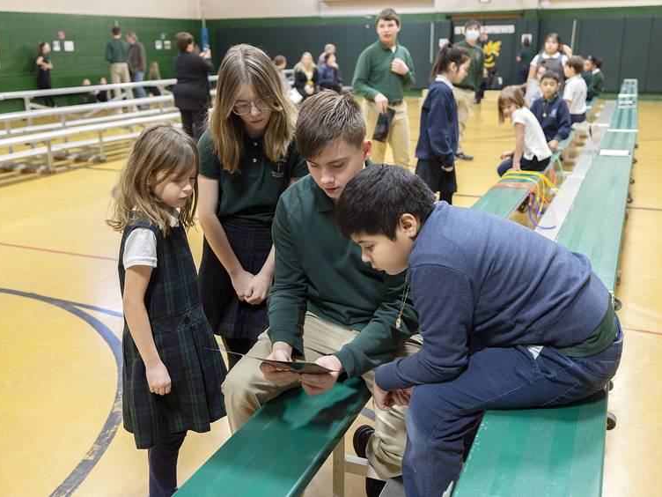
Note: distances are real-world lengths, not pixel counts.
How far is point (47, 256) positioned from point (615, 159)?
16.8ft

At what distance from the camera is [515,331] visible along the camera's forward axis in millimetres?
1631

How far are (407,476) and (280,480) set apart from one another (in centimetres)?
37

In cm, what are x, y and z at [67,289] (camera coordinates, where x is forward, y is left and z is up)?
(451, 187, -29)

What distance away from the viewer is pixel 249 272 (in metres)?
2.56

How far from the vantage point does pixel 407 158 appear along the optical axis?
6.47 metres

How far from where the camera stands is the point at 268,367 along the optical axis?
1.85 metres

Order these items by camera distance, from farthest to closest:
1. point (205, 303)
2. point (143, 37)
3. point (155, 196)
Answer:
point (143, 37), point (205, 303), point (155, 196)

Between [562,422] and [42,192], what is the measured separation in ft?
24.1

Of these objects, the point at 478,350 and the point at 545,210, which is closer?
the point at 478,350

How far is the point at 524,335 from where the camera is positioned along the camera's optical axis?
1638 millimetres

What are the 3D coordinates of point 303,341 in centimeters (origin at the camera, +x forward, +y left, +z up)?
(215, 9, -31)

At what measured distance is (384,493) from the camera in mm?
2011

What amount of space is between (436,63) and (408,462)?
4.44 meters

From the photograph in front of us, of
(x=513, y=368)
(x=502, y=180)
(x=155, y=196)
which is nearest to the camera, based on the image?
(x=513, y=368)

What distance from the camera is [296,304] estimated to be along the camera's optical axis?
214 cm

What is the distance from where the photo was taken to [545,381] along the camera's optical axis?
1.65m

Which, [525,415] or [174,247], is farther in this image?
[174,247]

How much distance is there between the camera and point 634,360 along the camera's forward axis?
342 centimetres

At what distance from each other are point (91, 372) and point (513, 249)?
8.23 ft

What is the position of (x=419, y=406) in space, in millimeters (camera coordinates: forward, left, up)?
(1664, -231, -413)

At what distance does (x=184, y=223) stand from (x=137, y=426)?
2.24 feet
